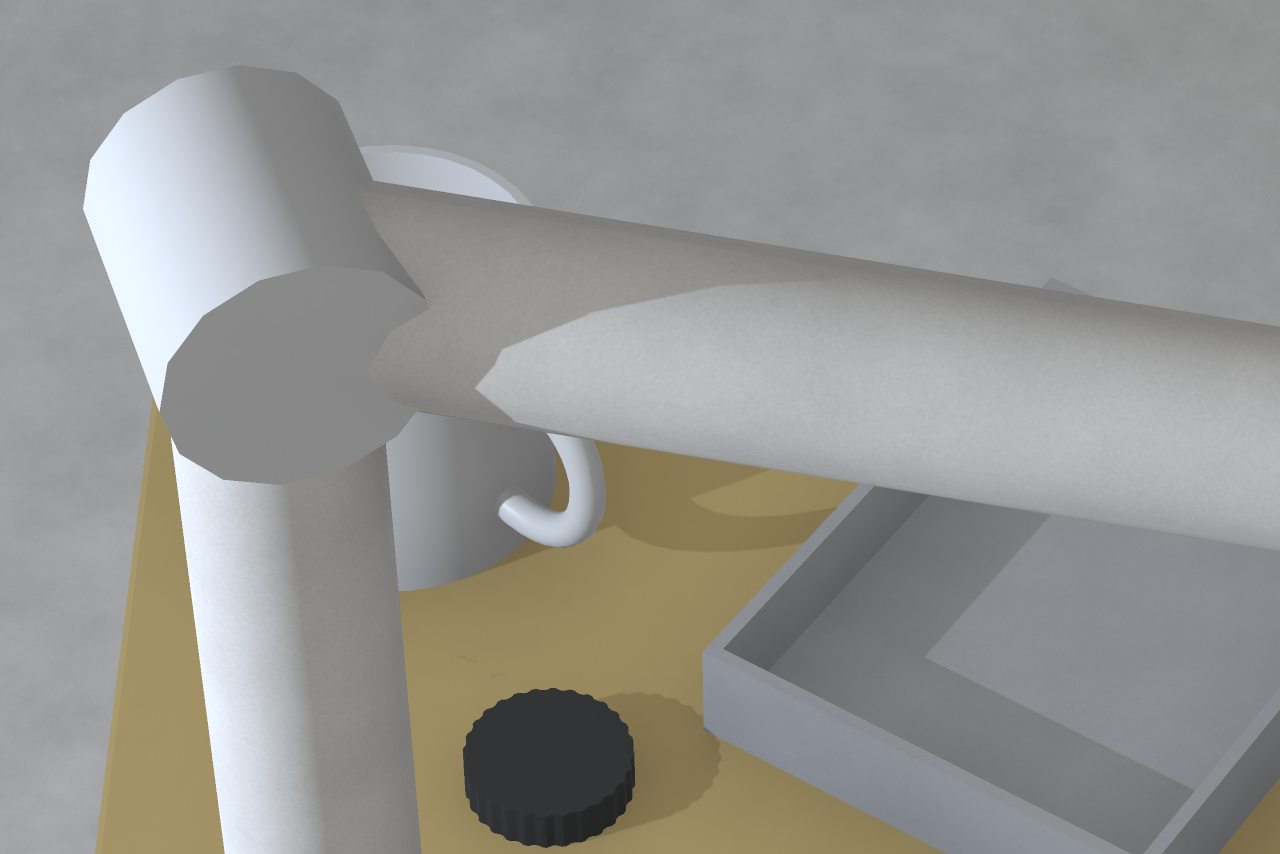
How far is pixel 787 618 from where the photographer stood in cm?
139.4

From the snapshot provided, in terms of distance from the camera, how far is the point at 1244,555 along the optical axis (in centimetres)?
142.5

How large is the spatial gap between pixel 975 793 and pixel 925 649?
8.0 centimetres

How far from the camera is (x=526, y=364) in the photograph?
2.998ft

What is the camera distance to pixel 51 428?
8.917ft

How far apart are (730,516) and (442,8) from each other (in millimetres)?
1542

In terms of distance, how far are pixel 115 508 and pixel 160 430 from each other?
121.1 cm

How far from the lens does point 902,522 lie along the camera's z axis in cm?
143.5

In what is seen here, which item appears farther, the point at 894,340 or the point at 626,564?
the point at 626,564

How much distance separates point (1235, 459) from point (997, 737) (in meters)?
0.477

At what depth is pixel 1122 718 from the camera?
1383mm

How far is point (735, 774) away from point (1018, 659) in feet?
0.284

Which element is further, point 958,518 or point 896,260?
point 896,260

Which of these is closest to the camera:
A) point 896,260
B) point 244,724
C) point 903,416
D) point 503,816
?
point 903,416

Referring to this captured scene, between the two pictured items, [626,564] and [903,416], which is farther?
[626,564]

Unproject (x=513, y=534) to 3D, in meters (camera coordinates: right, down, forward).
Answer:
(-0.035, 0.030, 1.431)

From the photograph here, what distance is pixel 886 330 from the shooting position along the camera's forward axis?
91.2cm

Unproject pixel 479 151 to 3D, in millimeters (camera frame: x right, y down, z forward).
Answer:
(-90, -154, 2868)

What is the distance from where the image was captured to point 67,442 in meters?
2.710

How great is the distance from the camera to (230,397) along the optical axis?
0.912 meters

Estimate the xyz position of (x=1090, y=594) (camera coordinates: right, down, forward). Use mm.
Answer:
(124, 46, 1416)

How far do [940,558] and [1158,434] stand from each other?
51.9 centimetres

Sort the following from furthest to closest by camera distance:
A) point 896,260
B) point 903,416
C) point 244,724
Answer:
point 896,260, point 244,724, point 903,416
